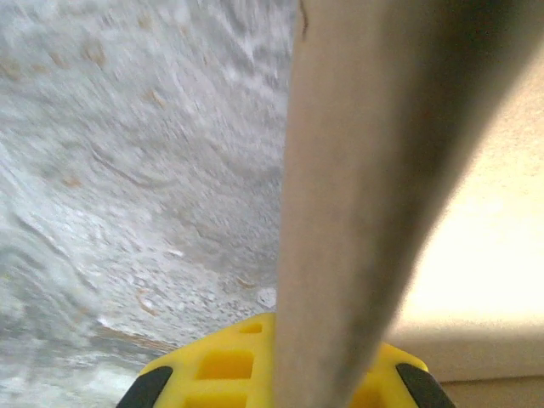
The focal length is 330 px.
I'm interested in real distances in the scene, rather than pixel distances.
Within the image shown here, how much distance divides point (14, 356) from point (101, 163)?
10.3 cm

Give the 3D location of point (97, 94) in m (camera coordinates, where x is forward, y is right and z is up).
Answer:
(0.183, -0.099, 0.061)

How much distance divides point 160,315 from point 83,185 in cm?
8.0

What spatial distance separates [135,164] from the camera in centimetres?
18.0

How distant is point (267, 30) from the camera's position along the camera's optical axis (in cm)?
19.9

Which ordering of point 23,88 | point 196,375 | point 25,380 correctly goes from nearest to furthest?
point 196,375 < point 25,380 < point 23,88

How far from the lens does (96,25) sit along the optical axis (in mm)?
189

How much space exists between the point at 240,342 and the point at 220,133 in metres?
0.136

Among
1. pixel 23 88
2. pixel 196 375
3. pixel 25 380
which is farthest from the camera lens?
pixel 23 88

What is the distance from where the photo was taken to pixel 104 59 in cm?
18.7

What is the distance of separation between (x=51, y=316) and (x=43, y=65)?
13.5 centimetres

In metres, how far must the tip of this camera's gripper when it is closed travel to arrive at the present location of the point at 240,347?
0.025

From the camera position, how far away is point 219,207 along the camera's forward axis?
181 millimetres

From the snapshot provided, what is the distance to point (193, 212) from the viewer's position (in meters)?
0.179

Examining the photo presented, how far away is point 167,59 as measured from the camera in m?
0.190

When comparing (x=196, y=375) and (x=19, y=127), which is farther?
(x=19, y=127)

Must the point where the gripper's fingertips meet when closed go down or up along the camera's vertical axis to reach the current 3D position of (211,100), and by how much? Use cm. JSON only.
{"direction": "up", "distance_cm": 9.4}

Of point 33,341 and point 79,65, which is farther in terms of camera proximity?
point 79,65

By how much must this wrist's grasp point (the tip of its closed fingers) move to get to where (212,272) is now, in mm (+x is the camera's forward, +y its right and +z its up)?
(83, -35, -1)

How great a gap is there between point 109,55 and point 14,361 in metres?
0.166

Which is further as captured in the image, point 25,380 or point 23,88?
point 23,88

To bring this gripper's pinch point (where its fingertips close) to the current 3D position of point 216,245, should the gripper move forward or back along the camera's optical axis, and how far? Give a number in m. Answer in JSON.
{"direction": "forward", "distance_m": 0.085}

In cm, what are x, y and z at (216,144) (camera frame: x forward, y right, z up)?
(18.6, -3.3, 3.3)

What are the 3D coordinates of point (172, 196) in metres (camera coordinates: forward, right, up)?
(0.179, -0.056, 0.004)

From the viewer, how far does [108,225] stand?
174 millimetres

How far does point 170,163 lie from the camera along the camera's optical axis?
0.182m

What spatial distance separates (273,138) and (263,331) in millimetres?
131
